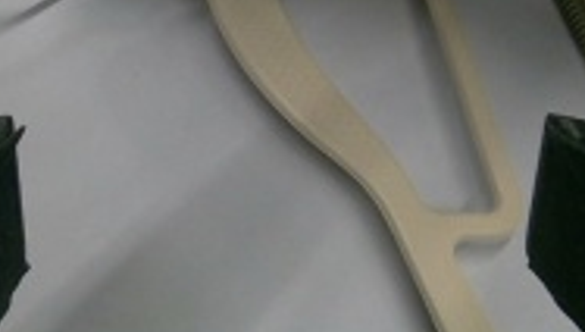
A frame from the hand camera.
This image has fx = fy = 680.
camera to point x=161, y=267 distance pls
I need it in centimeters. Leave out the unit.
13.9

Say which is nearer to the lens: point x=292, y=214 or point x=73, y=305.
point x=73, y=305

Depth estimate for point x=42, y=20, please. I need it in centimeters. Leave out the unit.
16.0

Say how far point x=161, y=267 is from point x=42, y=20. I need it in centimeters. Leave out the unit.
6.9

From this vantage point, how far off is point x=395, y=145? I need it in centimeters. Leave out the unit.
17.0

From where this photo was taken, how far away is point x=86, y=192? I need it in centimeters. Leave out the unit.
14.2

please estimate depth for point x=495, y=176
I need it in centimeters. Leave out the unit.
17.1

